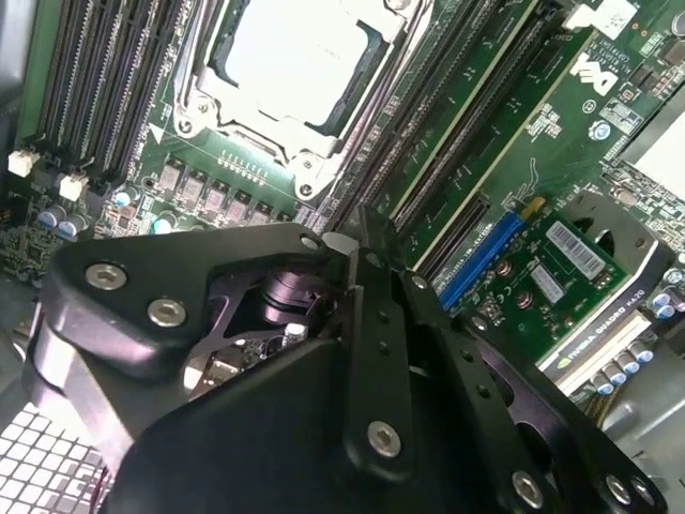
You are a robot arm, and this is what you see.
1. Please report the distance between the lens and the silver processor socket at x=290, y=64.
Somewhere near 6.1 inches.
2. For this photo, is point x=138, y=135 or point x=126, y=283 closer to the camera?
Point x=126, y=283 is closer.
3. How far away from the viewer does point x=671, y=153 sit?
Maybe 6.6 inches.
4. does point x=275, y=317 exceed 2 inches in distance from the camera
Yes
